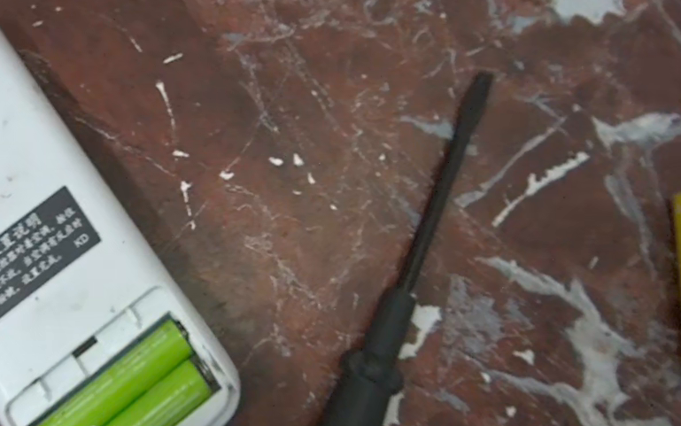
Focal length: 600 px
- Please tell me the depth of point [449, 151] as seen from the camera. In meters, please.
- 0.181 m from the camera.
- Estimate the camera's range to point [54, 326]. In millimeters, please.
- It's 136 mm away.
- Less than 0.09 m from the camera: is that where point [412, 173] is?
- Nope
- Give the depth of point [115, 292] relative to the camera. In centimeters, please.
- Around 14.1 cm.
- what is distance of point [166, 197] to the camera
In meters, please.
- 0.166 m or so.
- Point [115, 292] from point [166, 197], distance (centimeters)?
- approx 3.5 cm
